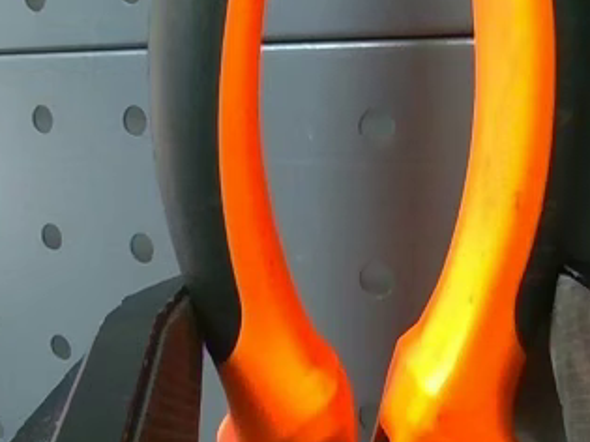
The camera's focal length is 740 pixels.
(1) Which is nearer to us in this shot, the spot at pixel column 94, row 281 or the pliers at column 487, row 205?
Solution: pliers at column 487, row 205
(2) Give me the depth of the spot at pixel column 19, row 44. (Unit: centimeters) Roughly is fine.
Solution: 16
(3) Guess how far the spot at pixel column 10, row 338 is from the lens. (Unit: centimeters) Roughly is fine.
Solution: 18
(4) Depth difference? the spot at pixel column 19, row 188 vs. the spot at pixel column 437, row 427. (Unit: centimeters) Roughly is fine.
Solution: 8
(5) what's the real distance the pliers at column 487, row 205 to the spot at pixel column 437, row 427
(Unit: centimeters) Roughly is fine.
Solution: 3
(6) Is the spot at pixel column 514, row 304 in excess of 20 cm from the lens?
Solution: no
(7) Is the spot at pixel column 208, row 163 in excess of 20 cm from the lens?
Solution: no
